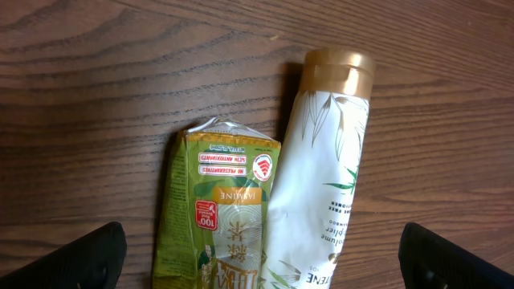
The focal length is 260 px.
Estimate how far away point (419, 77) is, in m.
0.260
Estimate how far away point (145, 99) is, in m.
0.156
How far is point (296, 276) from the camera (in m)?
0.164
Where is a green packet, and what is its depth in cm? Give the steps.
Pixel: (226, 155)
Opposite edges: (164, 199), (265, 216)
Span in the image = sqrt((265 - 164)^2 + (216 - 199)^2) = 102 px
Actual span ≈ 5.5 cm
Depth = focal length * actual span / span in the image = 260 * 5.5 / 102 = 14.0 cm
